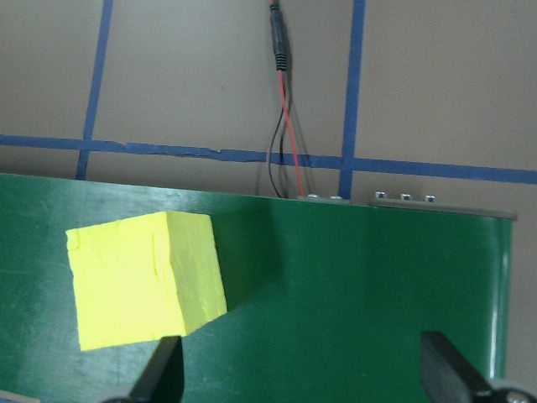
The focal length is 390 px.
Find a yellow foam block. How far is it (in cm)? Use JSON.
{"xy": [148, 281], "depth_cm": 19.0}
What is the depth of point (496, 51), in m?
0.296
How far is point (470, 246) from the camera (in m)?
0.221
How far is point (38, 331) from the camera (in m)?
0.269
